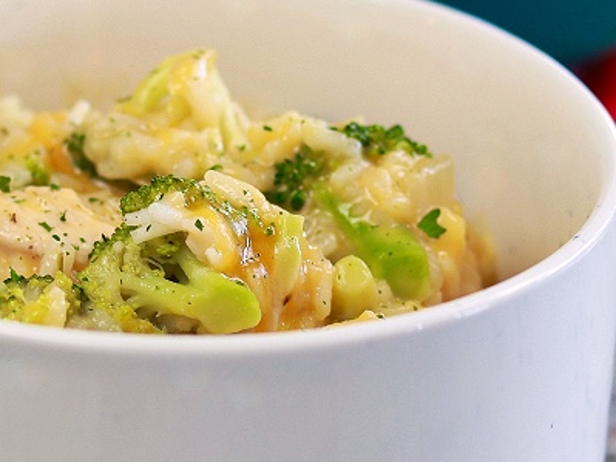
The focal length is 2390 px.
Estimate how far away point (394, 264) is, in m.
0.37
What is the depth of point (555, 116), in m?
0.38
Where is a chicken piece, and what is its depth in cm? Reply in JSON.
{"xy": [33, 226], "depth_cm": 36.2}
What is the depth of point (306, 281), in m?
0.35
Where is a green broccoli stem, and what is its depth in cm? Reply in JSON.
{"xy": [196, 295], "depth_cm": 33.7}
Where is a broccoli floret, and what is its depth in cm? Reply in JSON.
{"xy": [164, 286], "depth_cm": 34.1}
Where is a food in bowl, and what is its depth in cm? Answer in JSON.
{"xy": [150, 217], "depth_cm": 34.8}
